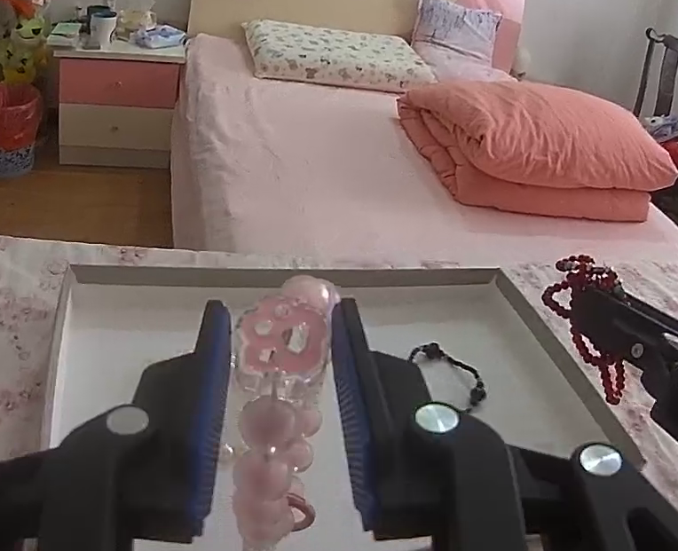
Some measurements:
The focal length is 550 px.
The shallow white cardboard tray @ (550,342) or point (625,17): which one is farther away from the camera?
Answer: Point (625,17)
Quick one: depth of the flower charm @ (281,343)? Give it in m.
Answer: 0.124 metres
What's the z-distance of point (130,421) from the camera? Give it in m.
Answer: 0.076 metres
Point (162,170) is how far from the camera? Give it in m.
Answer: 1.920 metres
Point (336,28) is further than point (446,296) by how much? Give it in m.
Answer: 1.627 metres
